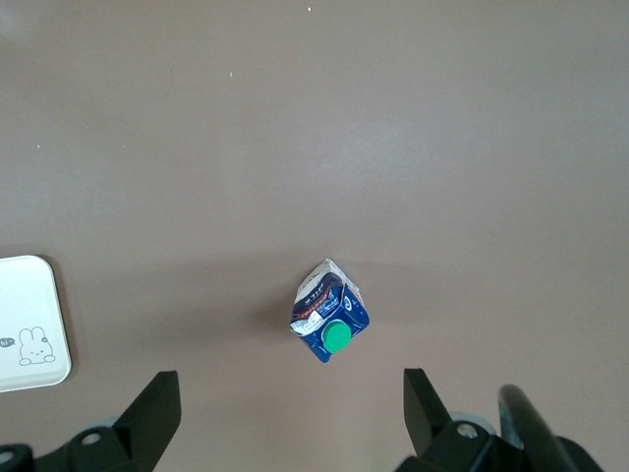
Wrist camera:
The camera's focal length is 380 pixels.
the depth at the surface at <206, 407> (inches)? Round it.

I'd say 26 inches.

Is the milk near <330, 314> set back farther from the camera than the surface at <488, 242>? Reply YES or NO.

NO

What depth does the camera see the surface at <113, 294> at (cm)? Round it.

Looks like 63 centimetres.

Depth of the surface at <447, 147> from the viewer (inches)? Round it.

The surface at <447, 147> sits about 24 inches away.

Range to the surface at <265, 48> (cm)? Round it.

Looks like 59 centimetres.

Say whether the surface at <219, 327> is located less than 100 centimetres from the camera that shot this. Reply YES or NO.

YES

